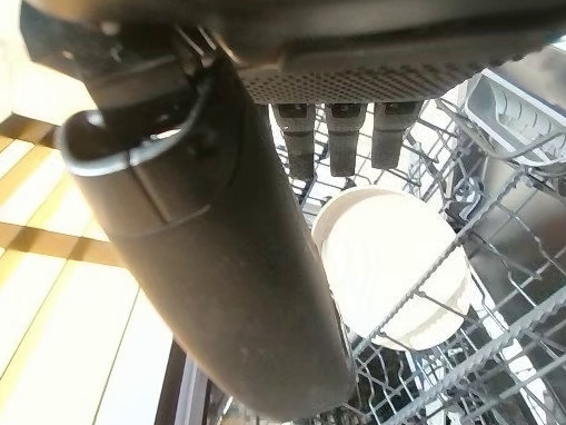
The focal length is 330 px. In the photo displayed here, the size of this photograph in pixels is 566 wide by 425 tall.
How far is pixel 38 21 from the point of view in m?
0.053

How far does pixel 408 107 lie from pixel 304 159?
52 mm

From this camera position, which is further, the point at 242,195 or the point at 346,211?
the point at 346,211

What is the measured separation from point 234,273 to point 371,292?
34.9 centimetres

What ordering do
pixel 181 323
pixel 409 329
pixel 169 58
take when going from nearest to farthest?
pixel 169 58 < pixel 181 323 < pixel 409 329

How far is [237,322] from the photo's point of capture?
0.235 ft

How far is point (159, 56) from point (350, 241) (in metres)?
0.364

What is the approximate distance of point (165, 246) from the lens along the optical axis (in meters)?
0.064

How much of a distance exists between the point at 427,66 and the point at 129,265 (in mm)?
69

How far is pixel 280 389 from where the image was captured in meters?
0.087

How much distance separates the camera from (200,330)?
75 mm

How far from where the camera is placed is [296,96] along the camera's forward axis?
77mm

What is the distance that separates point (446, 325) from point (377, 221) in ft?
0.456

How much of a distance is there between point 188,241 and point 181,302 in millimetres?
17

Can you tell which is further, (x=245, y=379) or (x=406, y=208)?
(x=406, y=208)

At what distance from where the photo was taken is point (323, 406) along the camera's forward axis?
9.7cm

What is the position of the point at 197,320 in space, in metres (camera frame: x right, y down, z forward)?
(-0.018, 0.024, 0.073)

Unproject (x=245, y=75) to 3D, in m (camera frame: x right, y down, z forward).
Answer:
(-0.007, -0.024, 0.062)

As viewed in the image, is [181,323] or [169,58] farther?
[181,323]

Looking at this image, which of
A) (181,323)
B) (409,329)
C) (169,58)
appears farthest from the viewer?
(409,329)

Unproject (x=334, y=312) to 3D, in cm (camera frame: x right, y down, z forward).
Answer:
(1.5, 2.8, 9.3)

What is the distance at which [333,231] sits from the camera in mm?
401

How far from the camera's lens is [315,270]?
0.264 feet
